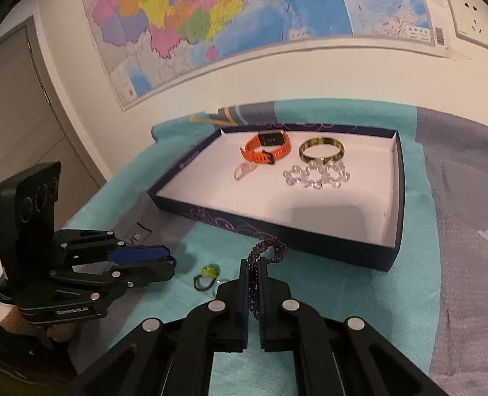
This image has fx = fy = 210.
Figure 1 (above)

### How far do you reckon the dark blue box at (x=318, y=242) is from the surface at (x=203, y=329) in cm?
11.1cm

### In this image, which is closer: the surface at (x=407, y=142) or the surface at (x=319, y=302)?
the surface at (x=319, y=302)

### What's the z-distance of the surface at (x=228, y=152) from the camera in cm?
34.8cm

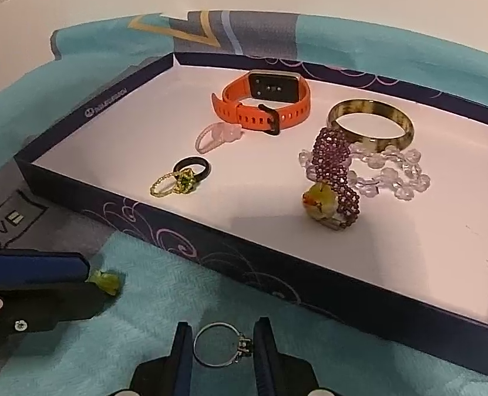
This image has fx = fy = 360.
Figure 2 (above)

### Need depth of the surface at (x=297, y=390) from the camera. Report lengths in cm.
8.0cm

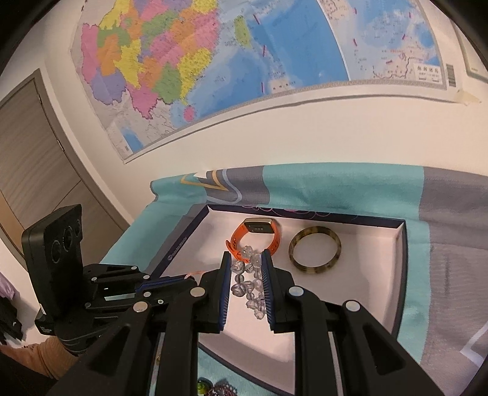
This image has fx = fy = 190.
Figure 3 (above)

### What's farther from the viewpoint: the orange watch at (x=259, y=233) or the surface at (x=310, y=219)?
the orange watch at (x=259, y=233)

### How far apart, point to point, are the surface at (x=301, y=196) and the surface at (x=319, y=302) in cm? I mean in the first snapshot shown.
11.6cm

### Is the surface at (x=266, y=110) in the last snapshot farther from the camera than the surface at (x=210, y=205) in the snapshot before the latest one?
yes

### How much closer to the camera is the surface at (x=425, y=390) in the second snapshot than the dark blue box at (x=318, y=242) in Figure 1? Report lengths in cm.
3.6cm

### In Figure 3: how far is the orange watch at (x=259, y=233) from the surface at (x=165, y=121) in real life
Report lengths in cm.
31.3cm

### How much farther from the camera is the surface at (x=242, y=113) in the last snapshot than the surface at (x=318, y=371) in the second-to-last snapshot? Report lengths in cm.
14.1cm

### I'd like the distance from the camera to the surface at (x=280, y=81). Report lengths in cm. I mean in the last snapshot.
19.8cm

